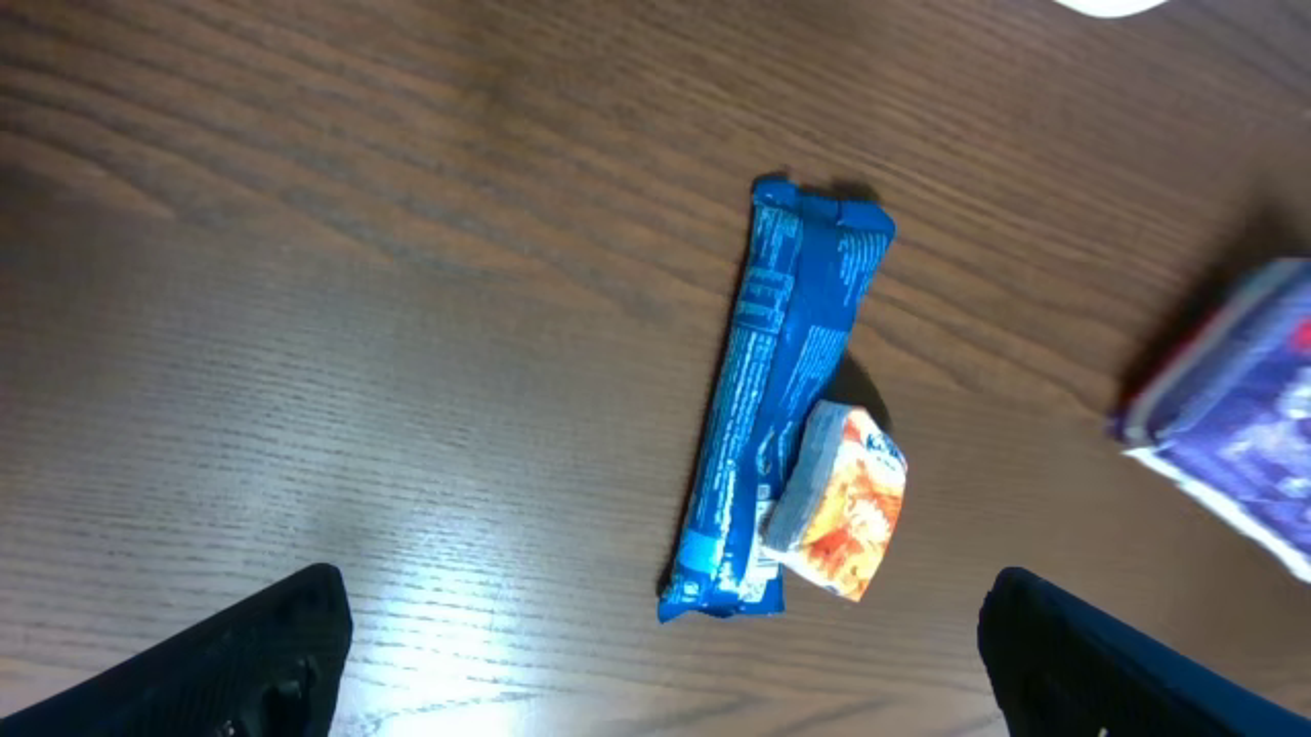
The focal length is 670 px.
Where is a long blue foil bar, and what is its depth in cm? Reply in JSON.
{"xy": [822, 236], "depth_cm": 27.1}
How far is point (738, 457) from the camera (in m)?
0.282
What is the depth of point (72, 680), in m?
0.253
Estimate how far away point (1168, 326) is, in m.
0.365
